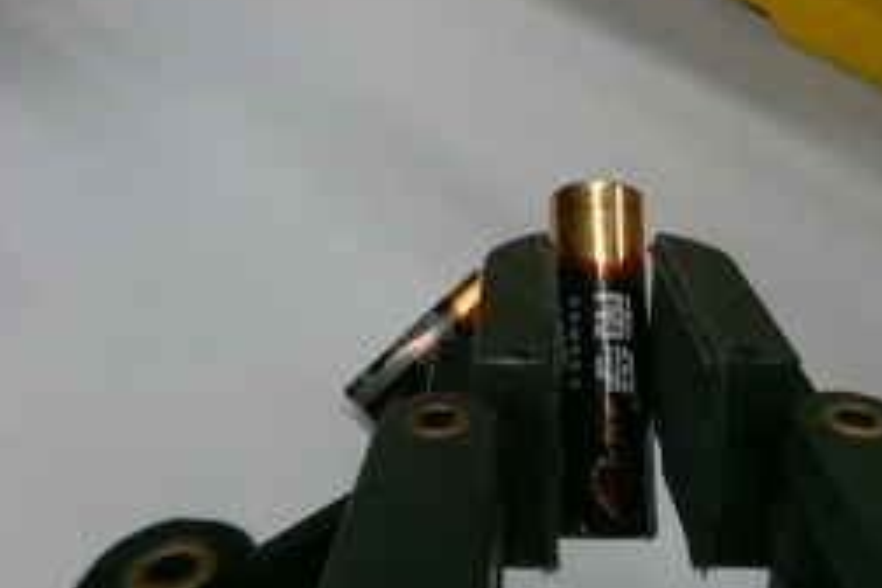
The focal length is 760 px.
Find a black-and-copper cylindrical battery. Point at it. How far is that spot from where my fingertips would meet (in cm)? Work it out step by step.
Where the fingertips would meet: pixel (597, 295), depth ≈ 11.2 cm
Black-and-copper cylindrical battery: pixel (596, 239), depth ≈ 9.5 cm
Ahead = object depth − fingertip depth = 9.5 − 11.2 = -1.7 cm
Right of the fingertips ≈ -0.1 cm
Down from the fingertips ≈ -0.8 cm
Distance = √(ahead² + right² + down²) = √((-1.7)² + (-0.1)² + (-0.8)²) = 1.9 cm
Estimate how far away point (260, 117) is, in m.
0.270
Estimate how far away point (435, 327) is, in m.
0.206
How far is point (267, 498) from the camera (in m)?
0.194
